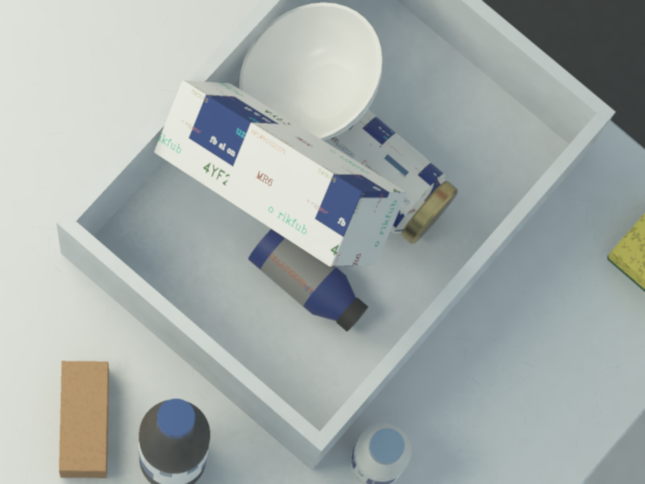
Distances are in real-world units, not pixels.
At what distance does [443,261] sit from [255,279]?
172 mm

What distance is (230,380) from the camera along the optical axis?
81.87 inches

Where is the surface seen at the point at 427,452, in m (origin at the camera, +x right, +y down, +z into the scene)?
(0.095, 0.189, 2.169)

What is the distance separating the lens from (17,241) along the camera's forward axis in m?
2.186

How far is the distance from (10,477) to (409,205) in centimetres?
42.8

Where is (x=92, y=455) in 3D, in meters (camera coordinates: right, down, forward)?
(-0.201, 0.186, 2.103)

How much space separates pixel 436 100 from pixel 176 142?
0.926ft

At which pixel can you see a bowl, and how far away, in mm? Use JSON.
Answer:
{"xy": [315, 68], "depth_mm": 2172}

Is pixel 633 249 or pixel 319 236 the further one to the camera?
pixel 633 249

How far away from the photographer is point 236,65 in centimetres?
218.1

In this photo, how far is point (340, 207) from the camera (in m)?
1.989

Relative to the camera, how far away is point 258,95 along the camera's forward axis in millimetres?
2156

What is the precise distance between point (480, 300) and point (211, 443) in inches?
10.95

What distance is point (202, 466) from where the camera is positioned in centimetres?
209.1

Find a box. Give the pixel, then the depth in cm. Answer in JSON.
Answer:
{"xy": [280, 173], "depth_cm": 202.5}

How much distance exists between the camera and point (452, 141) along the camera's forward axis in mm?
2234

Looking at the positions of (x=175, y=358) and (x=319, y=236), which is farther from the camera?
(x=175, y=358)

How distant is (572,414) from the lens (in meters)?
2.187
